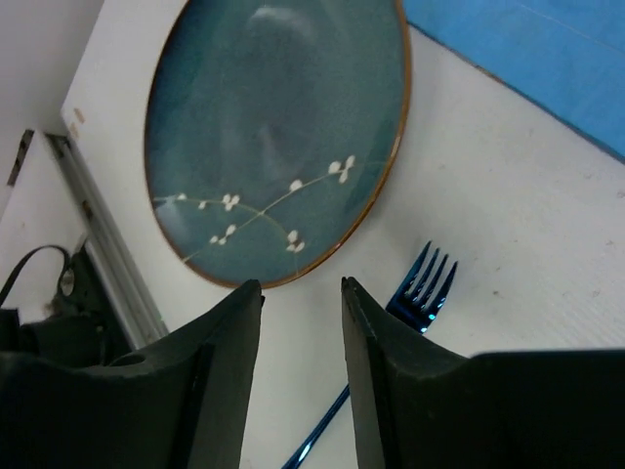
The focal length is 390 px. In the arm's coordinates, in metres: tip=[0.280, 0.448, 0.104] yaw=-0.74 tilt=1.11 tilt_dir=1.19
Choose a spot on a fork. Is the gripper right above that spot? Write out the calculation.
Fork: pixel (411, 305)
Spot straight below the gripper: (383, 285)
Error right in the image: about 0.017 m
Error up in the image: about -0.011 m
Image right, in the arm's axes = (cos(yaw), sin(yaw)) = (cos(-0.74), sin(-0.74)) = (0.738, -0.674)
Image up, in the arm's axes = (-sin(yaw), cos(yaw)) = (0.674, 0.738)
Move = error right * image right + error up * image up = 0.017 * (0.738, -0.674) + (-0.011) * (0.674, 0.738) = (0.005, -0.020) m
New position = tip + move = (0.280, 0.448) + (0.005, -0.020) = (0.285, 0.428) m
Distance to move = sqrt(0.005^2 + (-0.020)^2) = 0.021 m
Lined up (within 0.02 m)? 0.021 >= 0.02, so no
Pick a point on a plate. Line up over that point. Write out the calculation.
Plate: pixel (278, 103)
Spot straight below the gripper: (383, 285)
Error right in the image: about -0.058 m
Error up in the image: about 0.114 m
Image right, in the arm's axes = (cos(yaw), sin(yaw)) = (cos(-0.74), sin(-0.74)) = (0.738, -0.674)
Image up, in the arm's axes = (-sin(yaw), cos(yaw)) = (0.674, 0.738)
Move = error right * image right + error up * image up = -0.058 * (0.738, -0.674) + 0.114 * (0.674, 0.738) = (0.034, 0.123) m
New position = tip + move = (0.280, 0.448) + (0.034, 0.123) = (0.314, 0.571) m
Distance to move = sqrt(0.034^2 + 0.123^2) = 0.128 m
Lined up already (within 0.02 m)? 0.128 >= 0.02, so no
